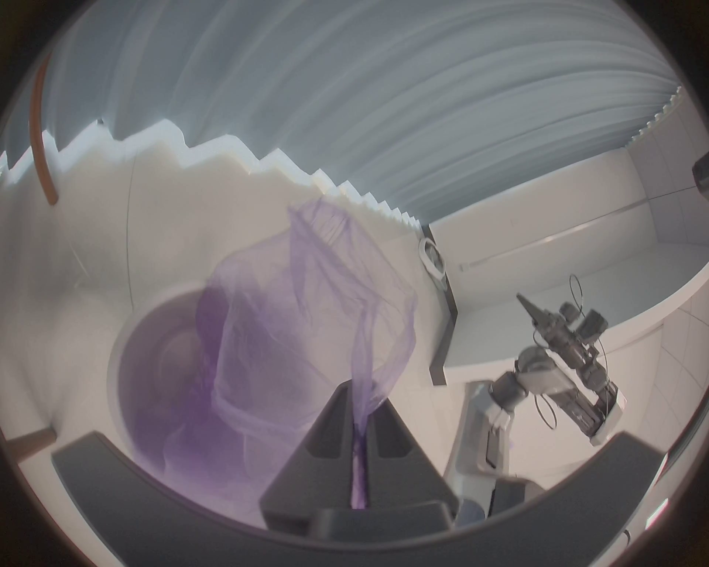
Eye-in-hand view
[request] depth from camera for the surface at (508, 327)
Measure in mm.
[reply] 1179 mm
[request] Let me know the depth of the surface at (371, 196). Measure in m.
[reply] 1.163 m
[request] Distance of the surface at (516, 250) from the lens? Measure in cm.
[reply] 152.6 cm
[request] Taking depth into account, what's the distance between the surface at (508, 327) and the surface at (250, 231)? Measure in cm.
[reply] 167.0 cm
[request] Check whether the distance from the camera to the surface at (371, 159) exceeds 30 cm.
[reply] Yes
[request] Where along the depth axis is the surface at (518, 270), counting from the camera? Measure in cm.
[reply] 154.5 cm
